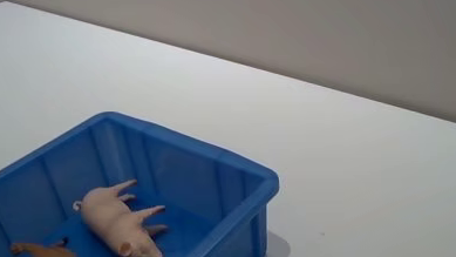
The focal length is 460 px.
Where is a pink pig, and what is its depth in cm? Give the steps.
Position in the image: (106, 214)
Edge pixels: (105, 241), (153, 206)
Size in the image = √((153 − 105)² + (241 − 206)²) = 59 px
Actual size ≈ 4.4 cm
Distance from the camera = focal length × actual size / size in the image = 460 × 4.4 / 59 = 34.3 cm
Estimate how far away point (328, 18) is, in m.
0.520
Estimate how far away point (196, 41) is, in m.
0.658
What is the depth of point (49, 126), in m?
0.514
